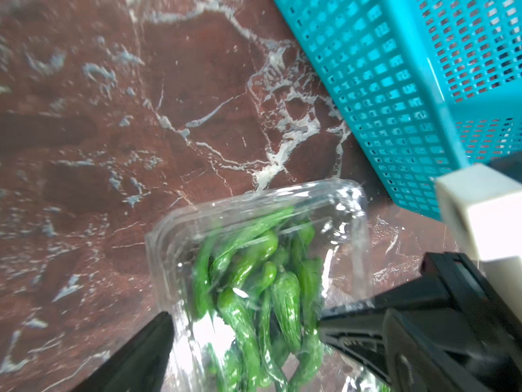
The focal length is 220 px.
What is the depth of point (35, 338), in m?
0.13
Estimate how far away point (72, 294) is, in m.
0.14
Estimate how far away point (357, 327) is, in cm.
13.3
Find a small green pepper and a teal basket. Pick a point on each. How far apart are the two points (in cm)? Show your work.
Small green pepper: pixel (259, 252), depth ≈ 16.0 cm
Teal basket: pixel (411, 102), depth ≈ 16.4 cm
Difference in the image plane ≈ 15.4 cm
Depth difference = 16.4 - 16.0 = 0.4 cm
Distance = √(difference in the image plane² + depth difference²) = √(15.4² + 0.4²) = 15.4 cm
